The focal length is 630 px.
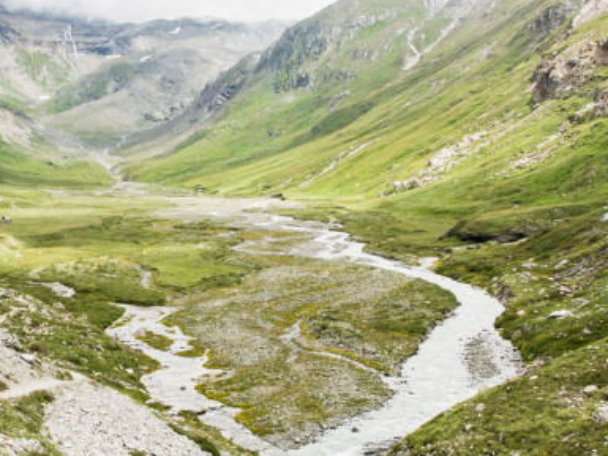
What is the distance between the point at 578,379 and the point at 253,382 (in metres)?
35.0

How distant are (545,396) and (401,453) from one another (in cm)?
1288

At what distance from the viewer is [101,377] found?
6118 centimetres

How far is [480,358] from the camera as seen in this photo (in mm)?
82917

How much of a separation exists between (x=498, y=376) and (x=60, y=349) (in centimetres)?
5004

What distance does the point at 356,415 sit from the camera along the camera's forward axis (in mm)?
66758

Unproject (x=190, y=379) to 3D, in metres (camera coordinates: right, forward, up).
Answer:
(-14.76, 77.18, -19.38)

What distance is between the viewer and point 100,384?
180 feet

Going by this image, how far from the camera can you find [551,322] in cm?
8552

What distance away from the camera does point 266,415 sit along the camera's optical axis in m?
65.9

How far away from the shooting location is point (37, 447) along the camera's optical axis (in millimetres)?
31619

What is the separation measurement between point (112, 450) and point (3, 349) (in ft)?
65.5

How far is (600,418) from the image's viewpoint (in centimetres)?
4903

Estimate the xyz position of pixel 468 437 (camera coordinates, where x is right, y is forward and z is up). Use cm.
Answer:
(1244, 5180, -1680)

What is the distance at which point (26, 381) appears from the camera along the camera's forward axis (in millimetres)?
46483

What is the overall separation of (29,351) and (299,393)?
30.8 meters

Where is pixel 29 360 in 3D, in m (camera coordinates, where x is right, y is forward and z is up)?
(-24.89, 52.58, -12.05)
